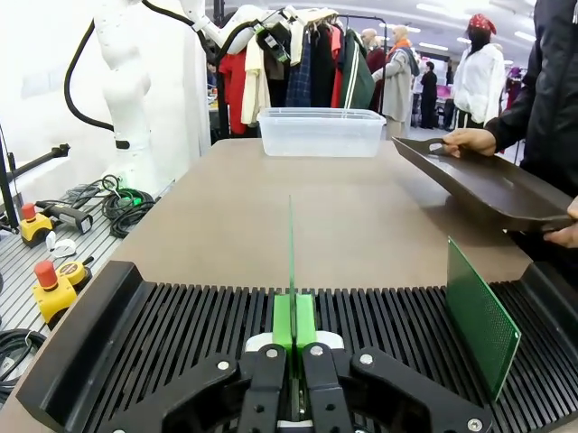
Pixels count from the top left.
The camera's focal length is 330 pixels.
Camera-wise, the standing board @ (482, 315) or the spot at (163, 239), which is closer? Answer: the standing board @ (482, 315)
